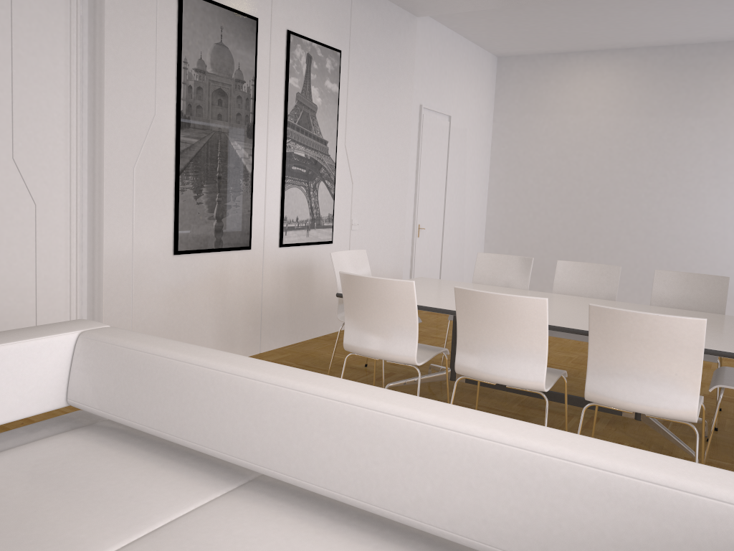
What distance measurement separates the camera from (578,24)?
759 centimetres

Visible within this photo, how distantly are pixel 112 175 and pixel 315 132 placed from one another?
2.11m

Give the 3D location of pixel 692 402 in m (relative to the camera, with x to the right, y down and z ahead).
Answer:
(1.40, 0.61, 2.74)

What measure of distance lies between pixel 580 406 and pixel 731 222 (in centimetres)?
555

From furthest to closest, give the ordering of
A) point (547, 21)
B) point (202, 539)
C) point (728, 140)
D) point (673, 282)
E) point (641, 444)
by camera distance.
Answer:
point (728, 140) > point (547, 21) > point (673, 282) > point (641, 444) > point (202, 539)

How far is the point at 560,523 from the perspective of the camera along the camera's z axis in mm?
1305

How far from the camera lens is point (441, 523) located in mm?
1436

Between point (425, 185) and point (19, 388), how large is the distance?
631 centimetres

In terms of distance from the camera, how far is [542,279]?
944cm

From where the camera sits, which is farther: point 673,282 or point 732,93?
point 732,93

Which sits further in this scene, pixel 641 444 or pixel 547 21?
pixel 547 21

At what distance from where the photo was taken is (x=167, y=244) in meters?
4.34

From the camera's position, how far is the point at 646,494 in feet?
4.05

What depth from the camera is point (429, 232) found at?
812cm

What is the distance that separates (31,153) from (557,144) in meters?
7.35

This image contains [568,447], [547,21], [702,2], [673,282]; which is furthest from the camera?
[547,21]

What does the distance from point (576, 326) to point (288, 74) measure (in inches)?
125

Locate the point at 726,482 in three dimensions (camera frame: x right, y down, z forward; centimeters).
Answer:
(69, 42, 122)

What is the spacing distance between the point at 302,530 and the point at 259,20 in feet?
13.8

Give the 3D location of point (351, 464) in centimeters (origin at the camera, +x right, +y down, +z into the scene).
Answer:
(-4, 50, 157)

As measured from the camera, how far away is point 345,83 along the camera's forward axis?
19.6 ft

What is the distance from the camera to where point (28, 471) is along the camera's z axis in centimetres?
183

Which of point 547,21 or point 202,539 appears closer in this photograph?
point 202,539
